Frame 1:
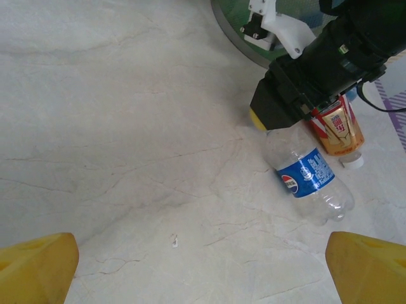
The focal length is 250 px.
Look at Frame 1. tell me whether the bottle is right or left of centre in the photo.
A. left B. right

B

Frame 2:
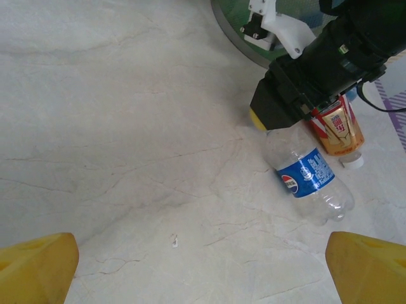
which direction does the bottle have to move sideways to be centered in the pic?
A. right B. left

B

